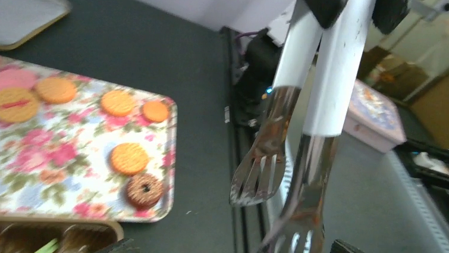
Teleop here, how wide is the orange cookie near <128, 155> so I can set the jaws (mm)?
It's about 48 mm across.
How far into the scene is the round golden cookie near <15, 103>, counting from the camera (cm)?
Close to 31.5 cm.
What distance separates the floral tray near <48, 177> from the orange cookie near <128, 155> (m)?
They're about 0.089 m apart.
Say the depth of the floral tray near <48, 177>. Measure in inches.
It's 11.3 in away.
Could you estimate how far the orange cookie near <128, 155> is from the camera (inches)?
About 13.4 in from the camera.
